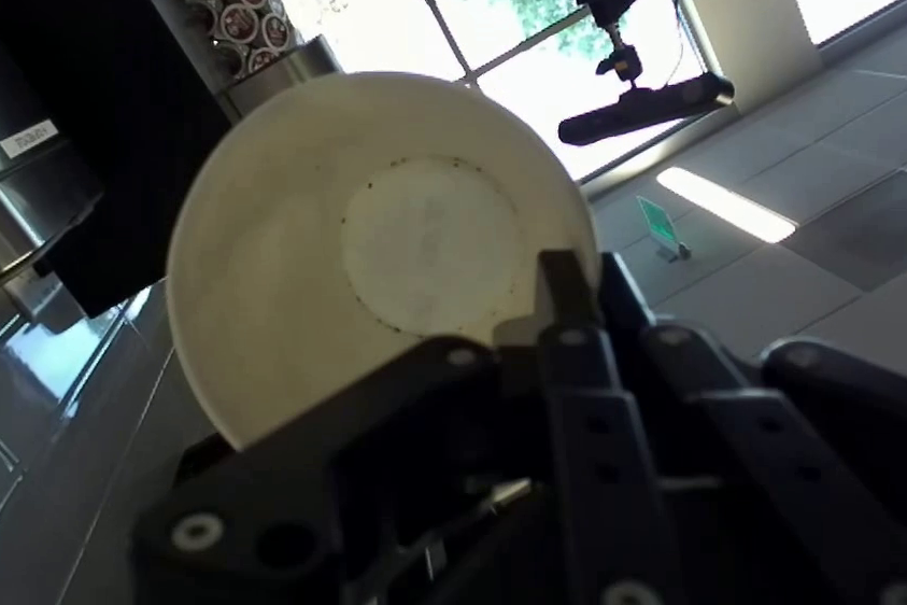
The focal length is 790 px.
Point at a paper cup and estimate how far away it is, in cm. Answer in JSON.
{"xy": [404, 249], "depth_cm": 20.3}
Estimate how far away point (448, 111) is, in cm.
18.8
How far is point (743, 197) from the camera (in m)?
3.478
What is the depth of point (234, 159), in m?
0.180
